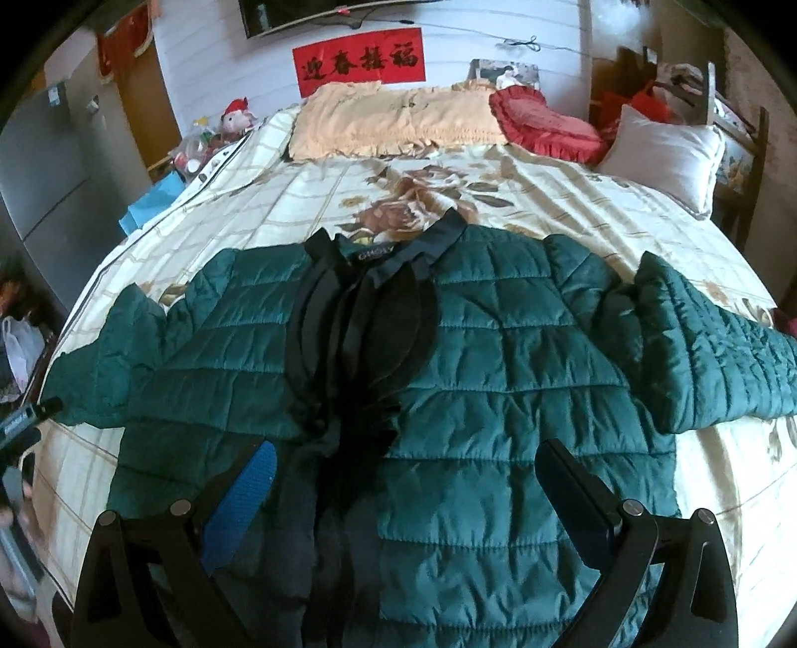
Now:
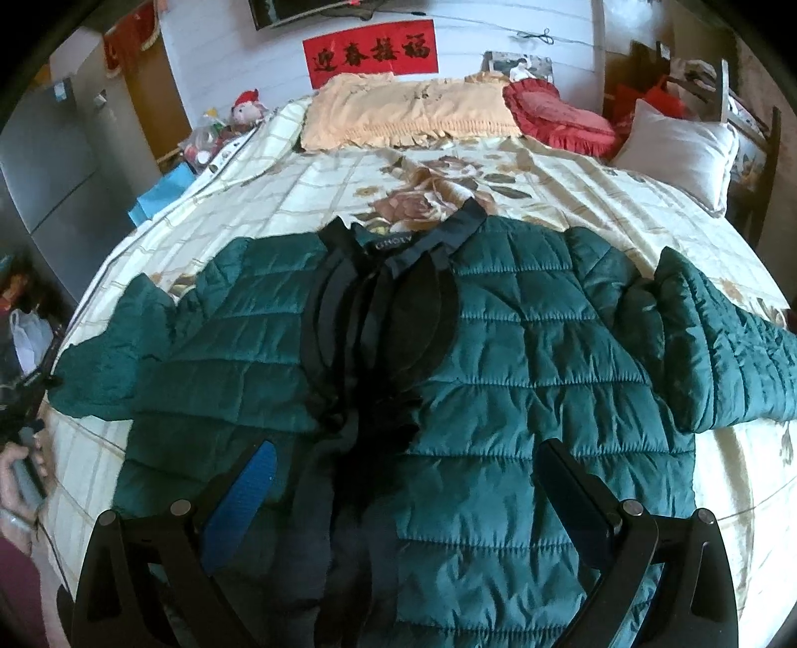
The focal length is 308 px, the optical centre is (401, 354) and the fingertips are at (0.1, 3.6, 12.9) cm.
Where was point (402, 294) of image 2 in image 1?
[383, 304]
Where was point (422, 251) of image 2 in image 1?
[403, 261]
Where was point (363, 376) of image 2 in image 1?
[344, 383]
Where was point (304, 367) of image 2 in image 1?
[289, 376]
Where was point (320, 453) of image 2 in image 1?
[303, 458]
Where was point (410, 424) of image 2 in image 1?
[389, 430]
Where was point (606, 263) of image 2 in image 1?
[585, 270]
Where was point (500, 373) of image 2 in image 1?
[478, 379]
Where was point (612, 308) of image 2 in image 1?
[590, 314]
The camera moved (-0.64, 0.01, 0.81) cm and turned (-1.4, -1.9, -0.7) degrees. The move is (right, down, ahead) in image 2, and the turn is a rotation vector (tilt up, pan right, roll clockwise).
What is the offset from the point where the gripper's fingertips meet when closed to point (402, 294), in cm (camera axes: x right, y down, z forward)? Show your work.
In image 1: (383, 304)
Lens distortion: small
Without the rotation = (383, 304) rotated by (1.4, 1.9, 0.7) degrees = (394, 296)
Disparity in x = 394 - 402 = -8 px, too small to triangulate
Depth ~ 23.2 cm
Right of the camera = (x - centre x) * depth / focal length = (402 - 401) * 23.2 / 308 = 0.1 cm
Down from the camera = (y - centre y) * depth / focal length = (294 - 354) * 23.2 / 308 = -4.5 cm
From the fingertips = (right, down, depth) - fingertips = (0.1, -4.5, 23.2) - (0.1, 3.6, 12.9) = (0.0, -8.1, 10.3) cm
Between the fingers? no
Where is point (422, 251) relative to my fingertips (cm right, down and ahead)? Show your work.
In image 1: (403, 261)
Lens distortion: small
Without the rotation = (403, 261) rotated by (1.4, 1.9, 0.7) degrees = (414, 253)
Disparity in x = 414 - 422 = -8 px, too small to triangulate
Depth ~ 25.5 cm
Right of the camera ~ 1.8 cm
Down from the camera ~ -8.9 cm
From the fingertips = (right, down, depth) - fingertips = (1.8, -8.9, 25.5) - (0.1, 3.6, 12.9) = (1.7, -12.5, 12.6) cm
Between the fingers? no
